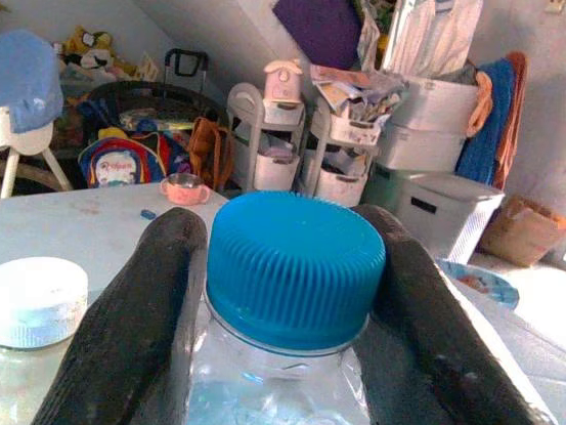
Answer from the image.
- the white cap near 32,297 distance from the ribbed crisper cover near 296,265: 13 centimeters
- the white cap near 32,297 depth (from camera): 15 centimeters
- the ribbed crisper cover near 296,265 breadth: 3 centimeters
